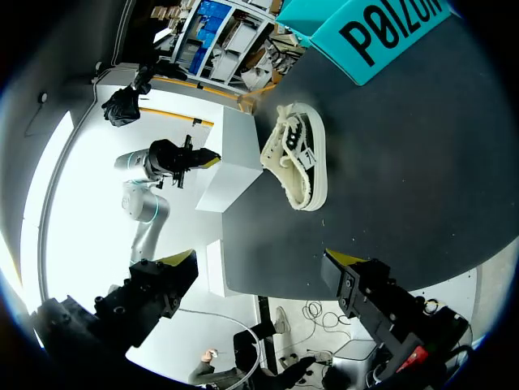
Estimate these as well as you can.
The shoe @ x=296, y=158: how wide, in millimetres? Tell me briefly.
The shoe @ x=296, y=158 is roughly 137 mm across.
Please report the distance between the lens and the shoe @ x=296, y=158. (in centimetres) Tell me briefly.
Relative to the camera, the shoe @ x=296, y=158 sits at a depth of 29.5 cm.
